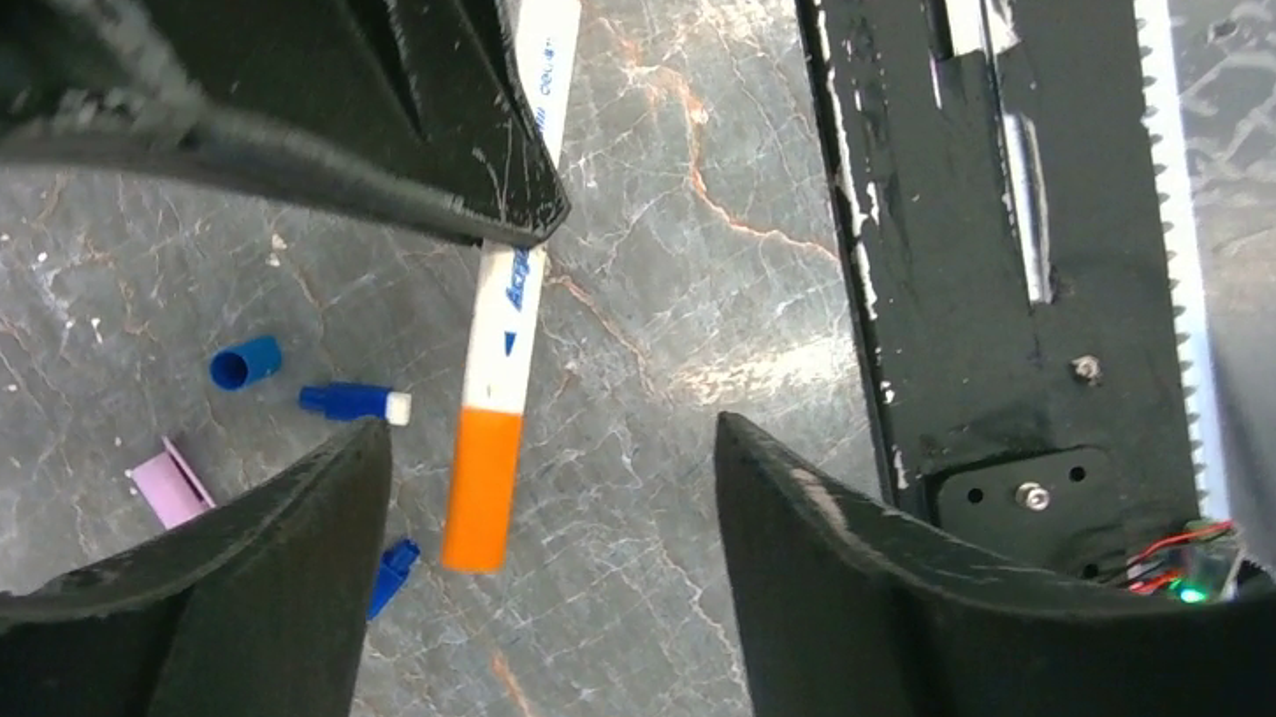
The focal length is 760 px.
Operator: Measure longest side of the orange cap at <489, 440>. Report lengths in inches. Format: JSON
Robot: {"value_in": 1.2}
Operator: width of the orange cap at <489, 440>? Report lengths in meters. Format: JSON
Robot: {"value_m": 0.012}
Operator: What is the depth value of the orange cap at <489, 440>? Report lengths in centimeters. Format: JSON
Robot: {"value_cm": 14.2}
